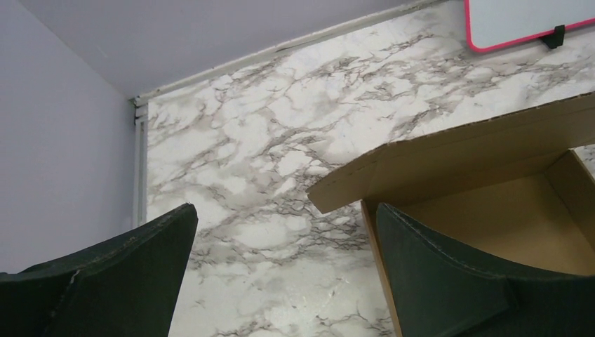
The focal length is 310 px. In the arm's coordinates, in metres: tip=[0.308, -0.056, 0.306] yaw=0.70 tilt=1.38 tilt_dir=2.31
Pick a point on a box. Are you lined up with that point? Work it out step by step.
Box: at (488, 179)
Where the gripper would land, going straight down: (336, 290)
Gap right in the picture ≈ 0.211 m
Gap up in the picture ≈ 0.125 m
Picture right, in the arm's axes = (cos(yaw), sin(yaw)) = (cos(0.70), sin(0.70)) = (0.765, 0.644)
Picture up, in the arm's axes = (-sin(yaw), cos(yaw)) = (-0.644, 0.765)
Move = gap right × picture right + gap up × picture up = 0.211 × (0.765, 0.644) + 0.125 × (-0.644, 0.765) = (0.081, 0.232) m
New position = tip + move = (0.308, -0.056) + (0.081, 0.232) = (0.389, 0.176) m
Length of the move = √(0.081² + 0.232²) = 0.246 m
Lined up (within 0.02 m)? 0.246 ≥ 0.02, so no
